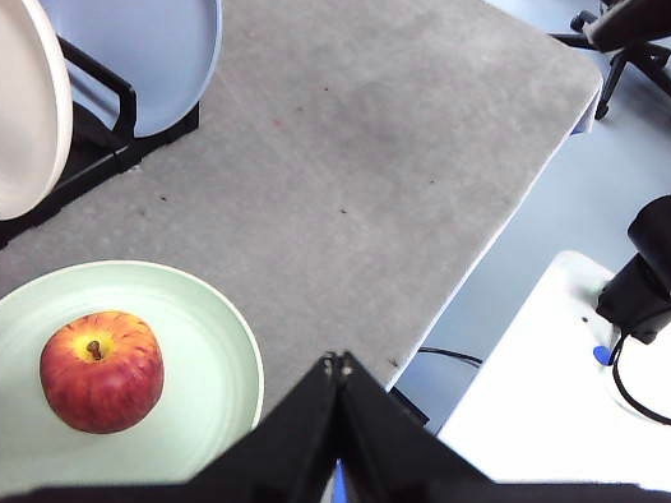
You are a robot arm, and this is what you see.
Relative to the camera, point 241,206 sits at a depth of 52.4 cm.
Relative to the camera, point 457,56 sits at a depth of 75.0 cm.
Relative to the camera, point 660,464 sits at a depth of 46.4 cm.
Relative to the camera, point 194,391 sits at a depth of 40.8 cm.
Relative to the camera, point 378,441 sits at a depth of 8.9 cm.
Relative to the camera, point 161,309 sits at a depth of 43.7 cm.
